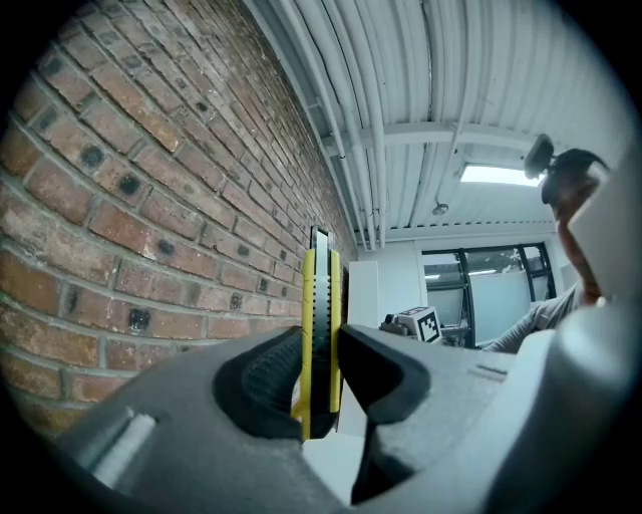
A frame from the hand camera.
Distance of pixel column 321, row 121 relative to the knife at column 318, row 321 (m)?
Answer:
It comes to 1.530 meters.
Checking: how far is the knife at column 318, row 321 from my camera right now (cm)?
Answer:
10.3 centimeters from the camera.
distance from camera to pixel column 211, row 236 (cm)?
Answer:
I'd estimate 26.6 centimeters.
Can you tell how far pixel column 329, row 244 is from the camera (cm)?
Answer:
Pixel column 329, row 244 sits about 12.0 centimeters away.
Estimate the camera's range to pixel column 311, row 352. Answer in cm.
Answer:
That's 9.6 centimeters.
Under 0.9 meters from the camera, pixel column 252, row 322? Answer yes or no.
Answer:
Yes
